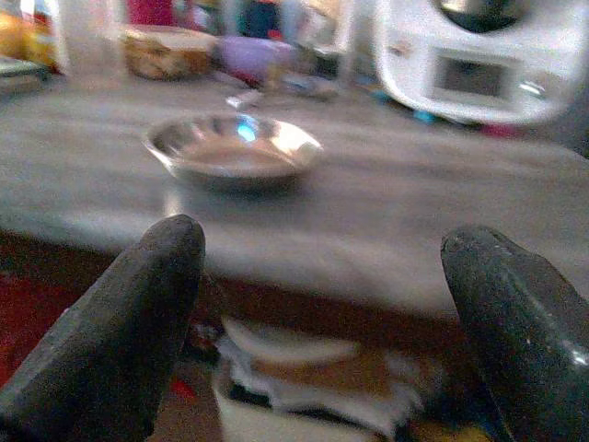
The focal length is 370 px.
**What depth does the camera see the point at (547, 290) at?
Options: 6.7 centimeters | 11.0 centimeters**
6.7 centimeters

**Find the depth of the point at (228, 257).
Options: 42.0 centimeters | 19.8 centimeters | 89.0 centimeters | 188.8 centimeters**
19.8 centimeters

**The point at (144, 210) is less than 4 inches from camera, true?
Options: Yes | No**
No

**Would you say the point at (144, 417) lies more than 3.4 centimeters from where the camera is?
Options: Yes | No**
Yes

